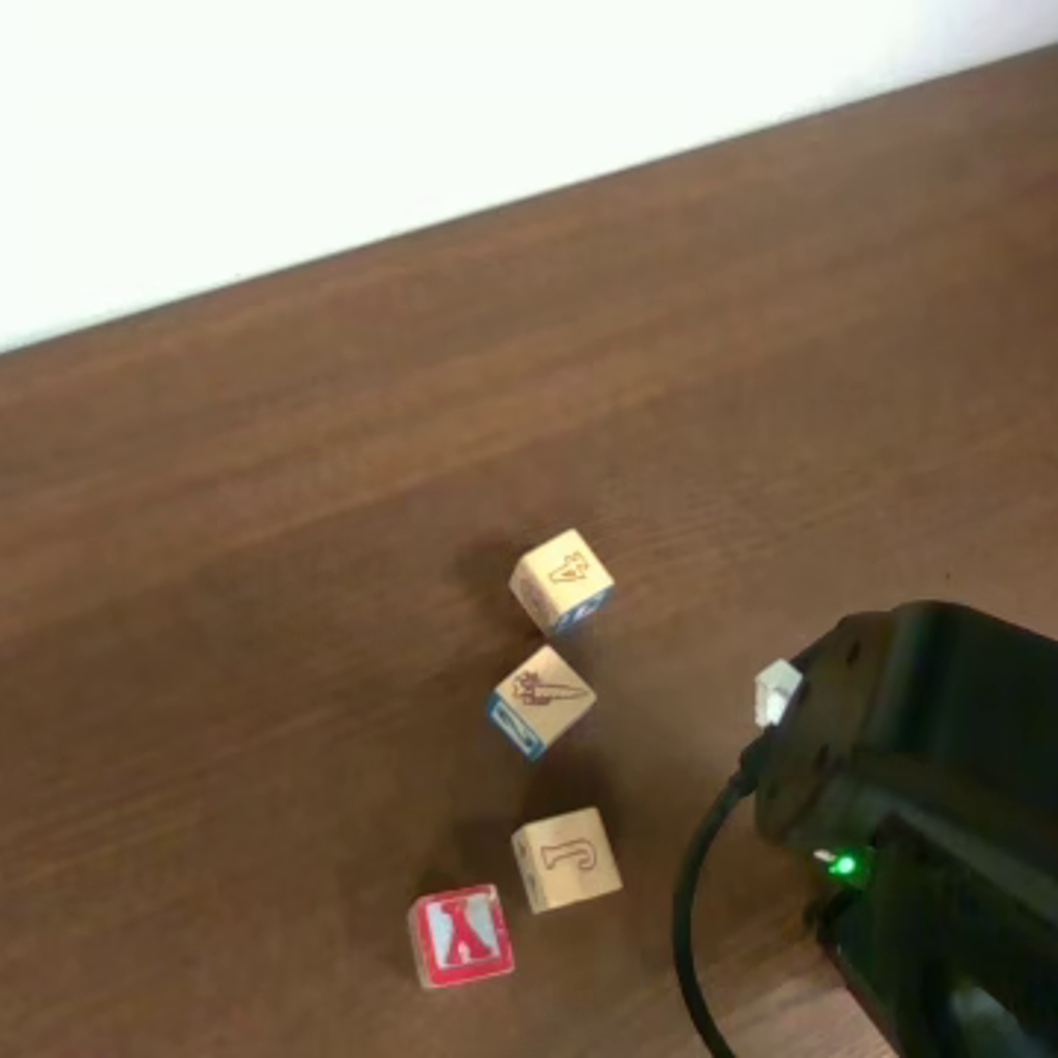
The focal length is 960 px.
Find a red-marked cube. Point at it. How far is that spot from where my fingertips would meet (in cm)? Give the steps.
Where the fingertips would meet: at (398, 868), depth ≈ 9.5 cm
Red-marked cube: at (459, 938), depth ≈ 33.8 cm
Forward = object depth - fingertip depth = 33.8 - 9.5 = 24.3 cm
Right of the fingertips ≈ 1.9 cm
Down from the fingertips ≈ 11.1 cm
Straight-line distance = √(forward² + right² + down²) = √(24.3² + 1.9² + 11.1²) = 26.8 cm
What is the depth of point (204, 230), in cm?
47.4
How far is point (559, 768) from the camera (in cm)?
40.1
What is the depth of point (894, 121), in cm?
61.4
